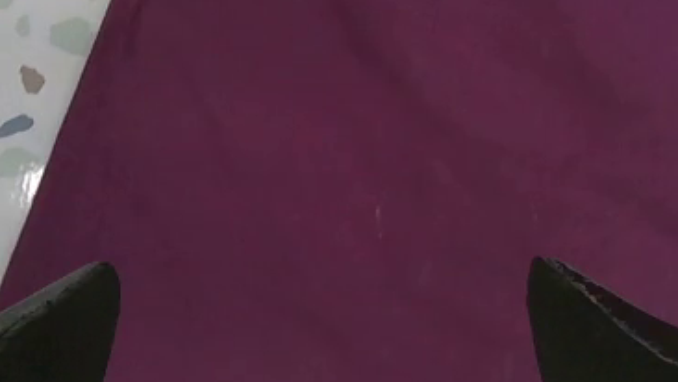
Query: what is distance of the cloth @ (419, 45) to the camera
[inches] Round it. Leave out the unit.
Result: 12
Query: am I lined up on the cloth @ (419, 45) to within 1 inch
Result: no
